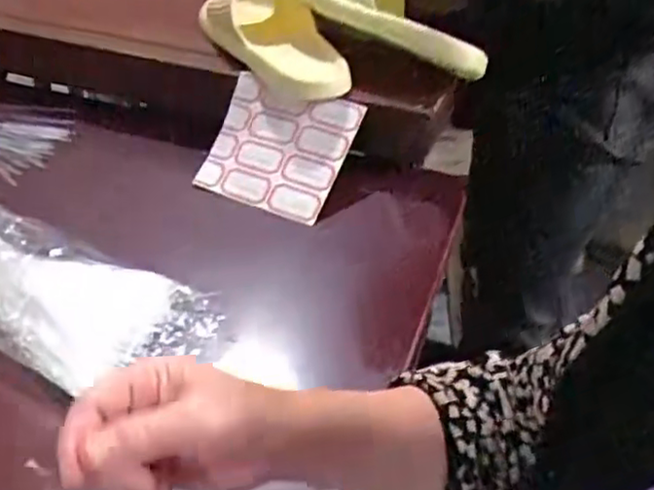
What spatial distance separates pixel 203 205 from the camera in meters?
0.688

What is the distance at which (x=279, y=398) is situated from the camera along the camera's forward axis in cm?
36.3

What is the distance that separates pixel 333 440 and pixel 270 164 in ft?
1.231

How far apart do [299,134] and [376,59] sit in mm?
119

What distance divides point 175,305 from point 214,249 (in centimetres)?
11.3

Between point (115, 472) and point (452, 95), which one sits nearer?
point (115, 472)

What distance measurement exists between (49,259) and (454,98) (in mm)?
435

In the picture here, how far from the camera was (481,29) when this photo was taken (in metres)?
0.705

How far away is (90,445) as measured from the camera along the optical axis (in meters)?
0.312

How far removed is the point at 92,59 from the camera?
816 mm

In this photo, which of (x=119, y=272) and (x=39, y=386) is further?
(x=119, y=272)

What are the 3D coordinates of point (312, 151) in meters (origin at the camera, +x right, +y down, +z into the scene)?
(-0.015, -0.094, 0.698)

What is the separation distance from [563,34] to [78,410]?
64.6cm

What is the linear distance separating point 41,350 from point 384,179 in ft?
1.253

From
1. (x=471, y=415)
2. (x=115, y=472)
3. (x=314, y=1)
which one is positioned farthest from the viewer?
(x=314, y=1)

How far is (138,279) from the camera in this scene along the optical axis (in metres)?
0.579

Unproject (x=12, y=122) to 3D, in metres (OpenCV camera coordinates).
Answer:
(-0.370, -0.145, 0.787)

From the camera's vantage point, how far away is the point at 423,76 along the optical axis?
0.722 metres

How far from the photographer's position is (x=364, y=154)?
71.6cm

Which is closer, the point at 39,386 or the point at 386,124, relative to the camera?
the point at 39,386

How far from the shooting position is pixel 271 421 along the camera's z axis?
35.7 centimetres

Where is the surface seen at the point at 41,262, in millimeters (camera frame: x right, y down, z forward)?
(-246, 15, 577)

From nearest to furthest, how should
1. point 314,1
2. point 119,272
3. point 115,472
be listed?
point 115,472 < point 119,272 < point 314,1
